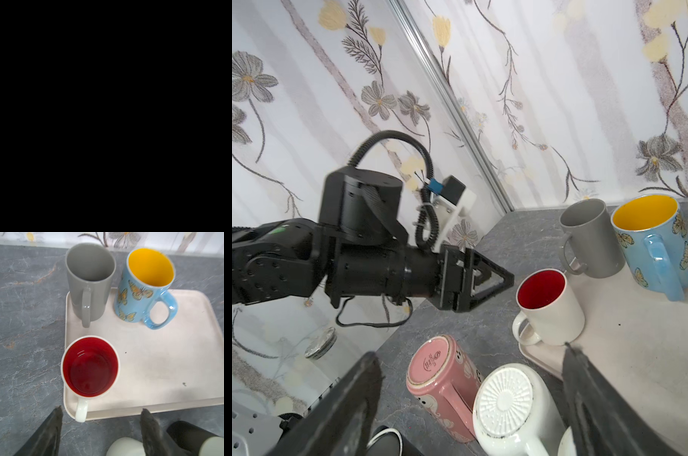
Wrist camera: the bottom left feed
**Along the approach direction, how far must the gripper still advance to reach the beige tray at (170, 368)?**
Close to 0.162 metres.

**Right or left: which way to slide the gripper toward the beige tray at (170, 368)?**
Confirmed: right.

